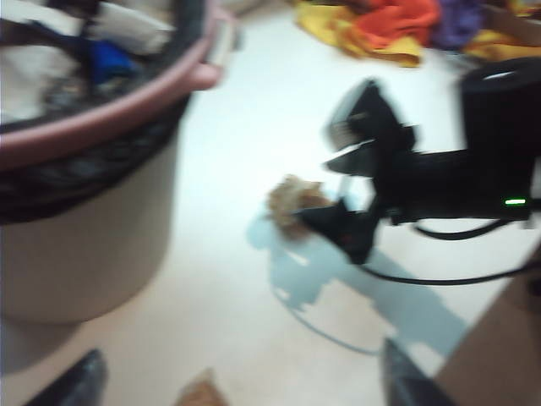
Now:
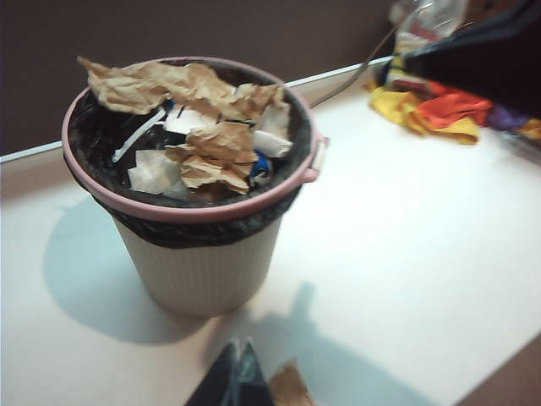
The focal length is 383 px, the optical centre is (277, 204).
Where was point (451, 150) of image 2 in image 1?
[393, 75]
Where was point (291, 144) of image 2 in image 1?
[171, 29]
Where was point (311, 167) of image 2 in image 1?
[207, 63]
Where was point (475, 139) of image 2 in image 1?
[418, 60]
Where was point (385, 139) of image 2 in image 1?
[317, 63]
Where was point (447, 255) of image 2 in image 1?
hidden
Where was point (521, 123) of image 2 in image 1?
[465, 40]
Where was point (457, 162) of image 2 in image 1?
[400, 90]
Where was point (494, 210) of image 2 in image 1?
[445, 143]
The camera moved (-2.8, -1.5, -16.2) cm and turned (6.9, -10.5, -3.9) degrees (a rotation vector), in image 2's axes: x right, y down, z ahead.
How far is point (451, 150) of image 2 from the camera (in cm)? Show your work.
Same point in image 1: (393, 75)
Lens distortion: small
Corrected for the turn = (393, 75) rotated by (-6.9, 10.5, 3.9) degrees = (477, 128)
Shift in x = 477 - 451 = 26 px
Pixels from centre = 477 - 277 = 200 px
Depth = (focal length · move right - pixels from centre · move ahead) / shift = (383 · (-2.8) - 200 · (-16.2)) / 26 = (-1072.4 - (-3240)) / 26 = 2167.6 / 26 = 83.4 cm
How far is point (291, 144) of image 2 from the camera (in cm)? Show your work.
Same point in image 1: (171, 29)
Lens distortion: small
Corrected for the turn = (171, 29) rotated by (-6.9, 10.5, 3.9) degrees = (256, 82)
Shift in y = 82 - 144 = -62 px
Pixels from centre = 82 - 204 = -122 px
Depth = (focal length · move down - pixels from centre · move ahead) / shift = (383 · (-1.5) - (-122) · (-16.2)) / (-62) = (-574.5 - 1976.4) / (-62) = -2550.9 / (-62) = 41.1 cm
